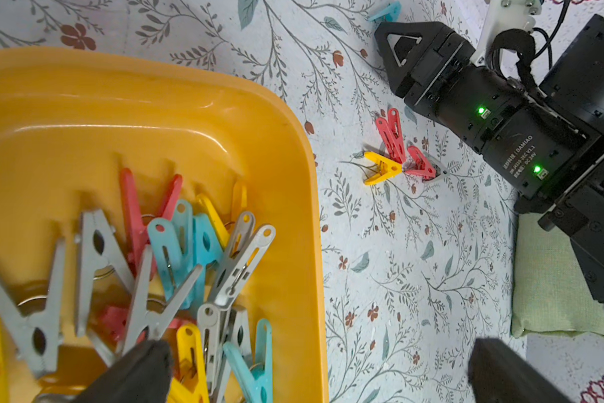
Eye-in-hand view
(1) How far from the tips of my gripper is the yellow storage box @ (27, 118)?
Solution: 16.2cm.
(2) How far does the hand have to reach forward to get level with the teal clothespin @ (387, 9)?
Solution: 33.1cm.
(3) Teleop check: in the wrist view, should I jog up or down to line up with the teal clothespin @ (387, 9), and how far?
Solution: 6.7cm up.
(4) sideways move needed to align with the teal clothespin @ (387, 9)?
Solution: 6.5cm to the right.
